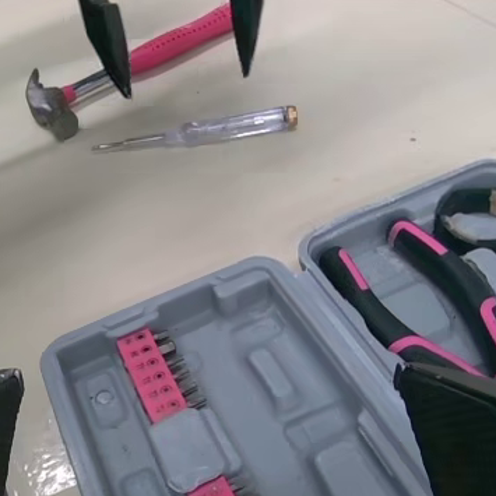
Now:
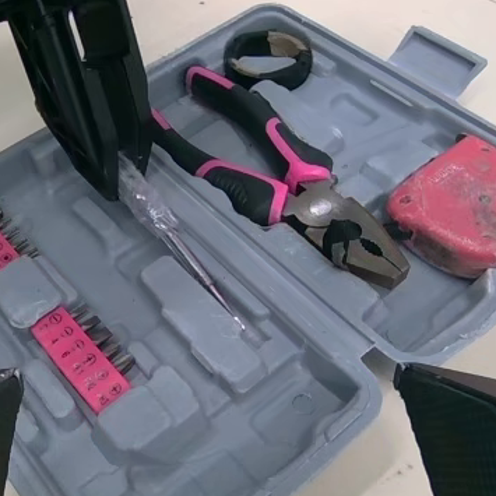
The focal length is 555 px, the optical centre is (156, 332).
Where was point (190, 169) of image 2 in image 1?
[384, 341]
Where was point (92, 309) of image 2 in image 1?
[254, 482]
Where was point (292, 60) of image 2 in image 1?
out of view
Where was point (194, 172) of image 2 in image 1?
[389, 346]
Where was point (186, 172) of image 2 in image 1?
[379, 343]
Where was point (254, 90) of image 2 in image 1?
[469, 258]
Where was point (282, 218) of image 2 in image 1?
hidden
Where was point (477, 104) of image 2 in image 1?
out of view
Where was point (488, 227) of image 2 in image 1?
out of view
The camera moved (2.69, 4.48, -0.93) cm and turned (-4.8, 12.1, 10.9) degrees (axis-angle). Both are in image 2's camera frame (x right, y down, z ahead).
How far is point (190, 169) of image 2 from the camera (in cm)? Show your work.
Same point in image 1: (384, 341)
Lens distortion: small
Without the rotation = (384, 341) rotated by (4.8, -12.1, -10.9) degrees = (251, 265)
Parallax in y = 265 - 169 = 96 px
Pixels from centre = 265 - 332 = -67 px
Depth = (focal length × move down - pixels from centre × move ahead) / parallax = (555 × 4.48 - (-67) × (-0.93)) / 96 = (2486.4 - 62.31) / 96 = 2424.09 / 96 = 25.3 cm
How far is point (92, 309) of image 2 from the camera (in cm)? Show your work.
Same point in image 1: (254, 482)
Lens distortion: small
Without the rotation = (254, 482) rotated by (4.8, -12.1, -10.9) degrees = (157, 421)
Parallax in y = 421 - 309 = 112 px
Pixels from centre = 421 - 332 = 89 px
Depth = (focal length × move down - pixels from centre × move ahead) / parallax = (555 × 4.48 - 89 × (-0.93)) / 112 = (2486.4 - (-82.77)) / 112 = 2569.17 / 112 = 22.9 cm
